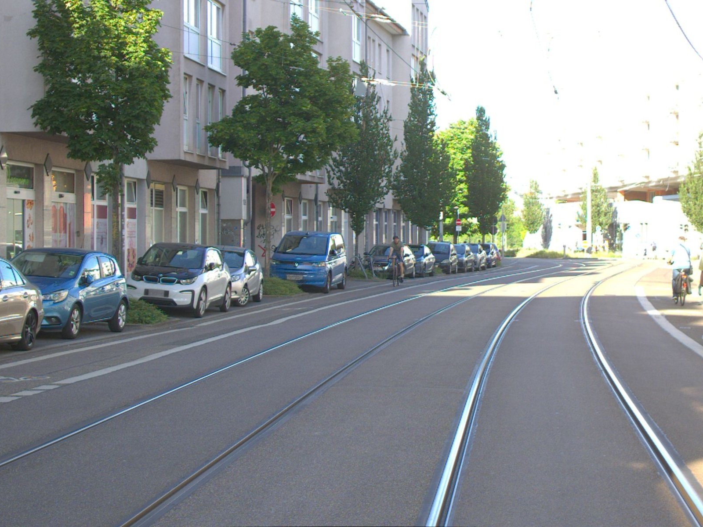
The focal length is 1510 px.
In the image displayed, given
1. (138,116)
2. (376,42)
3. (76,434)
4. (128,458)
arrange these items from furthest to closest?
(376,42)
(138,116)
(76,434)
(128,458)

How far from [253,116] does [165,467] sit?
34374 millimetres

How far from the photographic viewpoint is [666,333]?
83.0 ft

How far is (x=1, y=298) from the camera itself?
66.8ft

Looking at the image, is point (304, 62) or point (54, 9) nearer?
point (54, 9)

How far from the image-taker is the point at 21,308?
21.2 m

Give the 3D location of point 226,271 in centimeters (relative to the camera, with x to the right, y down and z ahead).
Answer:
(-284, 18, 3406)

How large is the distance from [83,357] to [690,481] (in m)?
12.2

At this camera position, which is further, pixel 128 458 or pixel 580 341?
pixel 580 341

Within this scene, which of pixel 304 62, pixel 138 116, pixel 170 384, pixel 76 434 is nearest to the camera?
pixel 76 434

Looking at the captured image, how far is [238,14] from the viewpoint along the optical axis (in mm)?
48287

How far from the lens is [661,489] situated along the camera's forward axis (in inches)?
369

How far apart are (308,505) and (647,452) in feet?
10.7

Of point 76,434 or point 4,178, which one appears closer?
point 76,434

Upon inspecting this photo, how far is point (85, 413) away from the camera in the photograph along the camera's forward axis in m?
13.3

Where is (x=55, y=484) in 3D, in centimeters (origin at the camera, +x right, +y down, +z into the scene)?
(-186, 138, 945)

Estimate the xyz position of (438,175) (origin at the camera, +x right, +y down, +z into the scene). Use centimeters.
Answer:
(421, -420, 7249)

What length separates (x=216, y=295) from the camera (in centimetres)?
3331

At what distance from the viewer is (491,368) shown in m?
18.0

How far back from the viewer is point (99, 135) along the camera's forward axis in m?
30.4

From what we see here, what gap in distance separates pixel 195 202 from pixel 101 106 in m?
18.4

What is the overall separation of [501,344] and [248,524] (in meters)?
14.0

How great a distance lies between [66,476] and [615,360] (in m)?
10.8
